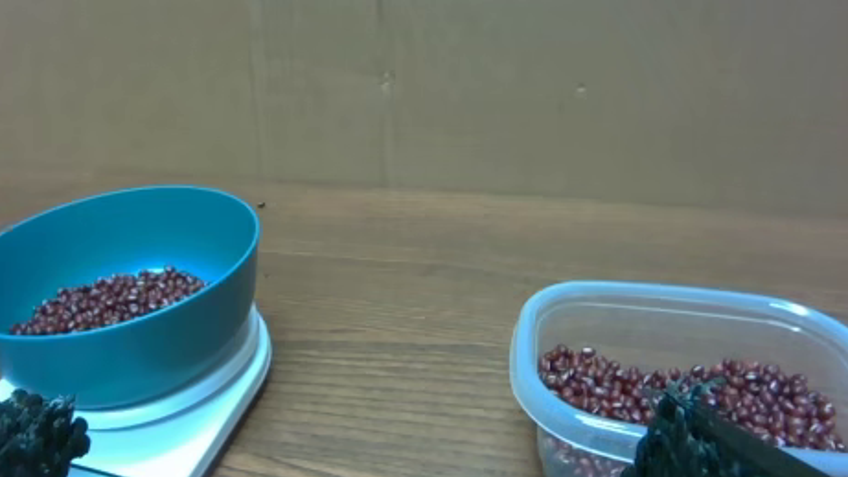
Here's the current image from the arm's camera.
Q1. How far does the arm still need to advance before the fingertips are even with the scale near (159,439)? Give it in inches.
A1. Approximately 6.3 inches.

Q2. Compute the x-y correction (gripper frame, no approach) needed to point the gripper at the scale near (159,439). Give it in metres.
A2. It's 0.107 metres left and 0.168 metres down in the gripper's frame.

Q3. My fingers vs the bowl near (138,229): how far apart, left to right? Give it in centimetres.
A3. It's 15.7 centimetres left.

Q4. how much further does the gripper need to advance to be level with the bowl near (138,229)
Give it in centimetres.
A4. 29.7 centimetres forward.

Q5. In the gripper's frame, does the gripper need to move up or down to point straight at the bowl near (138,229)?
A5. To aim directly at the bowl near (138,229), the end effector must shift, in its own frame, down.

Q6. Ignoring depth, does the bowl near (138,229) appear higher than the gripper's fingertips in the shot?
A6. Yes.

